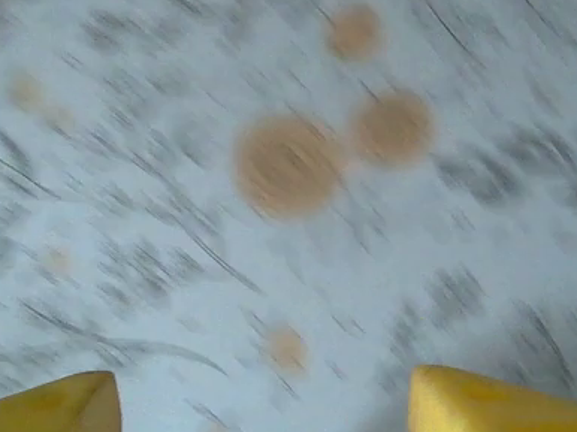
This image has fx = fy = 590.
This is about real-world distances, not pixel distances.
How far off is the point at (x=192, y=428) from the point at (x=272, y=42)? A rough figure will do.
6 inches
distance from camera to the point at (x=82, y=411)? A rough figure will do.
3 inches
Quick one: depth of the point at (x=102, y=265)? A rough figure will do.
9 inches
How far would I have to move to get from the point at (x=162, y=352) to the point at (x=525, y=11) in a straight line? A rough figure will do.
7 inches
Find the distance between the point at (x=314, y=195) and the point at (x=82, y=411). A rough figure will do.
6 inches
